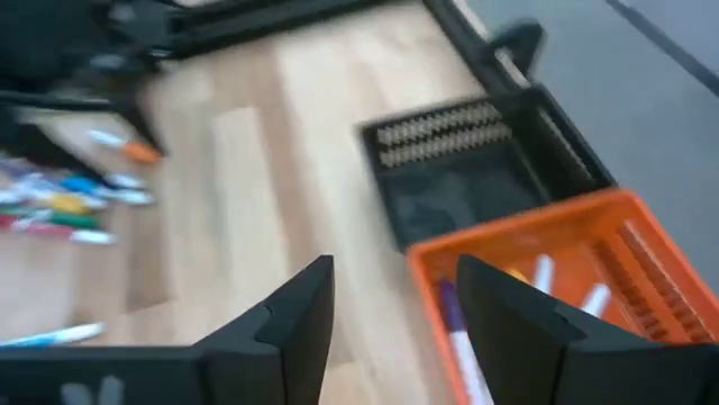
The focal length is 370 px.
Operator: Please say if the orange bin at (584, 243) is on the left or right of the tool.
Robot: right
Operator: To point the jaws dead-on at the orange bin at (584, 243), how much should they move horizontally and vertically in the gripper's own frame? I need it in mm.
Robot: 155 millimetres to the right / 66 millimetres down
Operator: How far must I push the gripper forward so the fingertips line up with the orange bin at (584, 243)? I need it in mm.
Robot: 146 millimetres
